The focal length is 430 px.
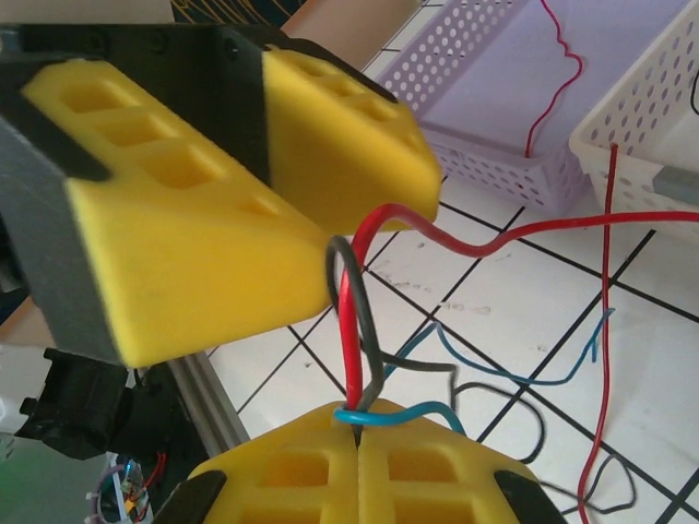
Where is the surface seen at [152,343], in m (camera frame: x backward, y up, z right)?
(-0.070, -0.013, -0.032)

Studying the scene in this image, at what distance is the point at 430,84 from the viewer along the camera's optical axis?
519 mm

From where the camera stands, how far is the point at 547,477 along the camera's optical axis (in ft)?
0.878

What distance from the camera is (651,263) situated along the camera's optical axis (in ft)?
0.988

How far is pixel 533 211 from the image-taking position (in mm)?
377

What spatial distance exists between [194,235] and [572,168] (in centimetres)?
32.7

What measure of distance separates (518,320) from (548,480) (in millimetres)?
113

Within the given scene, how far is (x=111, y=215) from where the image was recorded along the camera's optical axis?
0.058 metres

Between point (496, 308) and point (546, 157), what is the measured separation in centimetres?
12.1

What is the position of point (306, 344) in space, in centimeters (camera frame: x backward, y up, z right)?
(-43.7, -7.9, -4.3)

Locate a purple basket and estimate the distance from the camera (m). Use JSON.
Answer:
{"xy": [492, 87], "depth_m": 0.491}

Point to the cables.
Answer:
(351, 328)

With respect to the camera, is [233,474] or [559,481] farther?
[559,481]

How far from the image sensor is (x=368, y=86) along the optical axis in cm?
12.4

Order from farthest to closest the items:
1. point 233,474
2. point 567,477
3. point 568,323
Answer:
1. point 568,323
2. point 567,477
3. point 233,474

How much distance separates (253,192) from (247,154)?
7.3 cm

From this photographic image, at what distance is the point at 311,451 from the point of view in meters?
0.071

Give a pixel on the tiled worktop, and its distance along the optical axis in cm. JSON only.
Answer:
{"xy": [513, 317], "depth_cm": 33.6}

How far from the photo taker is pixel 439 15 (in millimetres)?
485

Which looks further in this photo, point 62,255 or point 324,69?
point 324,69
